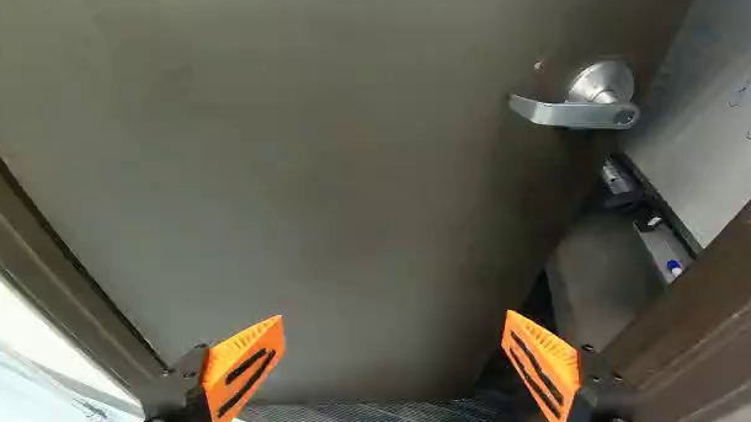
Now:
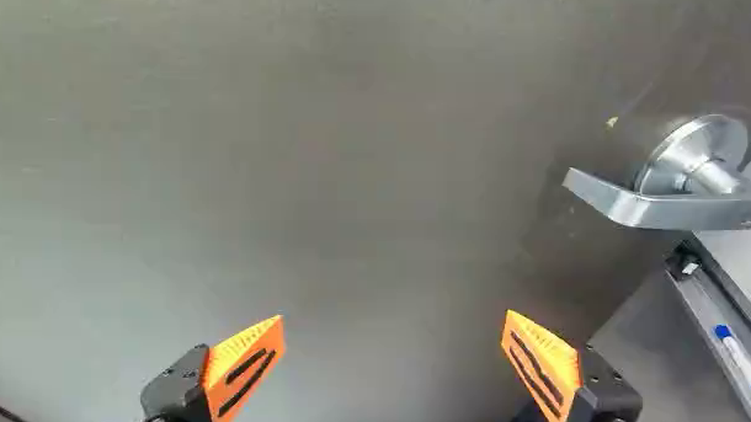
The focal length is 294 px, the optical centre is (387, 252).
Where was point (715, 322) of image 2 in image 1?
[668, 259]
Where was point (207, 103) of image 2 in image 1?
[309, 46]
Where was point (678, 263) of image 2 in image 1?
[645, 218]
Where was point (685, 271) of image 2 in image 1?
[649, 223]
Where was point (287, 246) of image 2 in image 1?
[339, 147]
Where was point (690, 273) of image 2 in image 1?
[653, 225]
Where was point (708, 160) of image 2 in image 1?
[602, 91]
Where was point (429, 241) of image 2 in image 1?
[429, 148]
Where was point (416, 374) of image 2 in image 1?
[419, 276]
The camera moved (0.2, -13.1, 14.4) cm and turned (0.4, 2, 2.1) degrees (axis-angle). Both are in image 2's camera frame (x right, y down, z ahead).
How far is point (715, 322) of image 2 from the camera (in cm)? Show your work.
Same point in image 1: (668, 259)
Lens distortion: too large to triangulate
Depth by eye ≈ 51.5 cm
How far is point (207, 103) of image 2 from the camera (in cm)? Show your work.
Same point in image 1: (309, 46)
Lens distortion: small
Without the rotation = (309, 46) rotated by (-0.4, -2, -2.1) degrees = (291, 50)
Parallax in x = 291 − 207 = 84 px
Pixels from centre = 291 − 387 = -96 px
Depth = (focal length × move right − pixels from centre × move ahead) / parallax = (294 × 0.2 − (-96) × 14.4) / 84 = (58.8 − (-1382.4)) / 84 = 1441.2 / 84 = 17.2 cm
